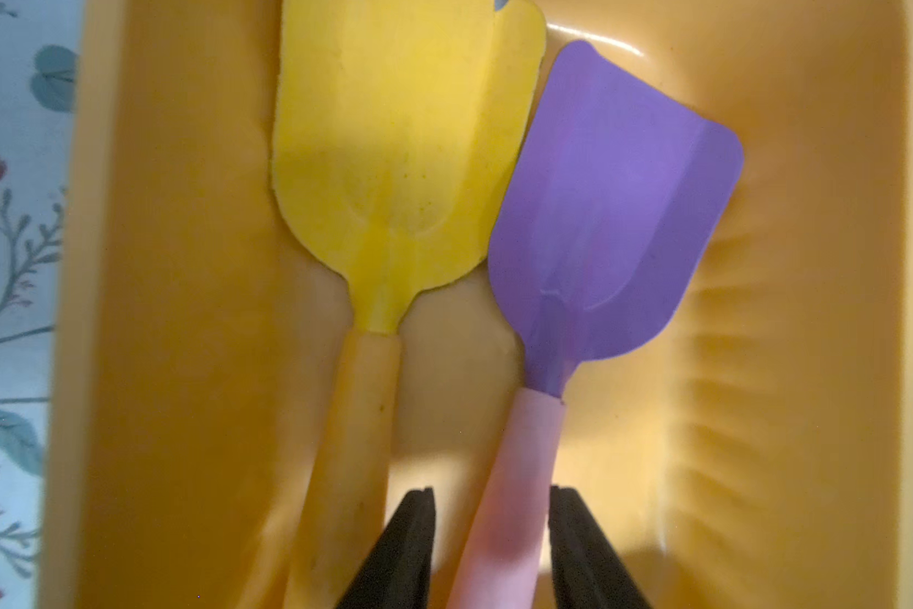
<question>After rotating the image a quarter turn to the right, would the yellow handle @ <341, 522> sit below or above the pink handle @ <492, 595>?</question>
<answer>above</answer>
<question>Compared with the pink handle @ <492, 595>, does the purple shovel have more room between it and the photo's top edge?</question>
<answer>no</answer>
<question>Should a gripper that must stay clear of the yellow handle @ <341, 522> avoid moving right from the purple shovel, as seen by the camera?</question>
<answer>no</answer>
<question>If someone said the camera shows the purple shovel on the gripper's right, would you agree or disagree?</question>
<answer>agree</answer>
